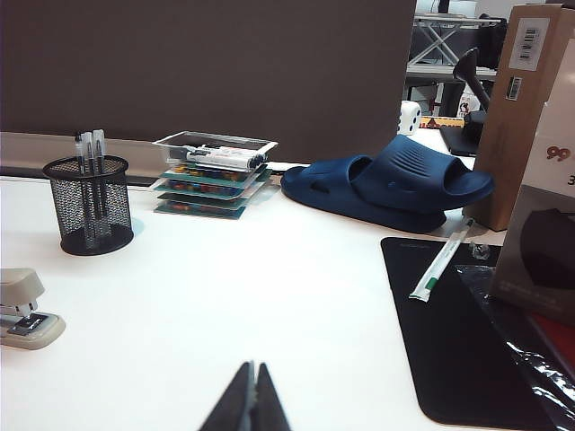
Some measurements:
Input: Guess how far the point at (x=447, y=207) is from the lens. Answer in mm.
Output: About 541 mm from the camera.
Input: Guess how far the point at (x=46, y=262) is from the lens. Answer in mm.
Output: About 464 mm from the camera.
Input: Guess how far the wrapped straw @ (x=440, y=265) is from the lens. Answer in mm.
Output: About 473 mm from the camera.
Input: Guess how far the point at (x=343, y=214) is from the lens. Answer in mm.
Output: About 614 mm from the camera.
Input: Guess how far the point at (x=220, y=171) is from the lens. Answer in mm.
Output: About 622 mm from the camera.
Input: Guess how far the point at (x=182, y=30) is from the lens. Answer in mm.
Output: About 704 mm from the camera.
